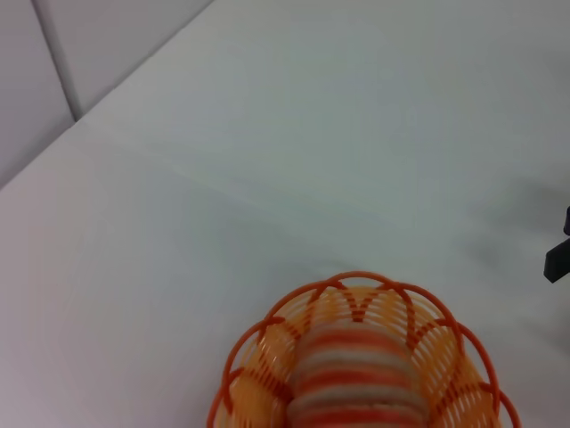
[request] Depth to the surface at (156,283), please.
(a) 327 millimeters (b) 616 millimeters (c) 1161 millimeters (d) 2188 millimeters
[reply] a
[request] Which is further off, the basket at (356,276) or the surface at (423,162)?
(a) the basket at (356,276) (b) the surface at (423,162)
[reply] b
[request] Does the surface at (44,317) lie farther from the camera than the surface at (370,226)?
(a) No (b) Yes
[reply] a
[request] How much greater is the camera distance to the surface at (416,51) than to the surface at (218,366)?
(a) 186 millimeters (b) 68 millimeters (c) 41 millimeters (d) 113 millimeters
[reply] a
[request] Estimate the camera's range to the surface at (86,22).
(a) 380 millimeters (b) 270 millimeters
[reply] a
